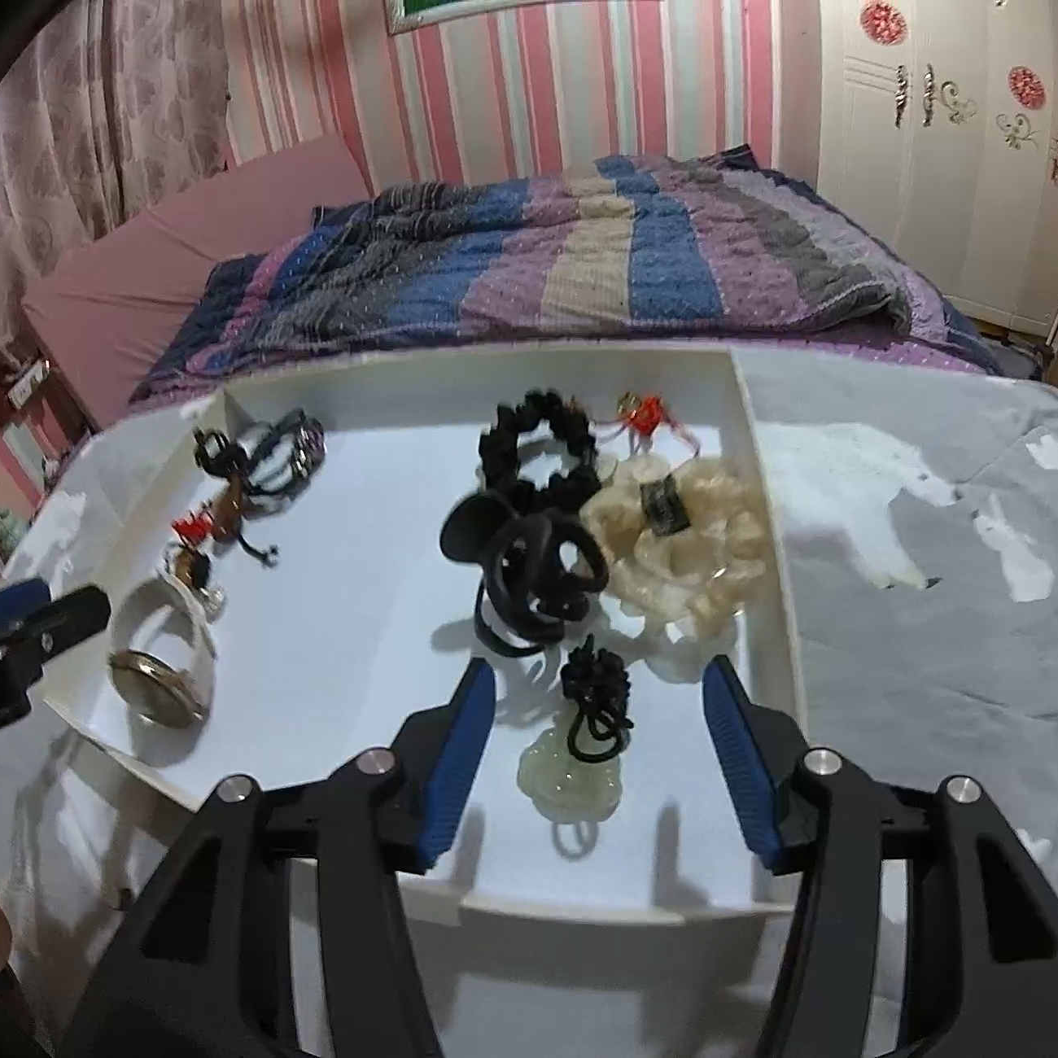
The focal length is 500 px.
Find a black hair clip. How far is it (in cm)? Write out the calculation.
Pixel: (529, 585)
Opposite edges: (497, 493), (559, 640)
Span in pixels = sqrt((559 - 497)**2 + (640 - 493)**2) = 160 px
Actual span ~ 5.4 cm
Distance from the camera = focal length * actual span / span in pixels = 500 * 5.4 / 160 = 16.9 cm
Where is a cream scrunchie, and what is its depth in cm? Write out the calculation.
Pixel: (701, 570)
Opposite edges: (626, 605), (728, 470)
Span in pixels = sqrt((728 - 626)**2 + (605 - 470)**2) = 169 px
Actual span ~ 6.2 cm
Distance from the camera = focal length * actual span / span in pixels = 500 * 6.2 / 169 = 18.3 cm
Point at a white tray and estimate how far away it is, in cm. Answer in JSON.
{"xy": [352, 637], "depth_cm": 18.4}
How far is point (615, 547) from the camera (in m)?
0.184
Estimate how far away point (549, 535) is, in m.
0.157
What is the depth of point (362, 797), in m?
0.064
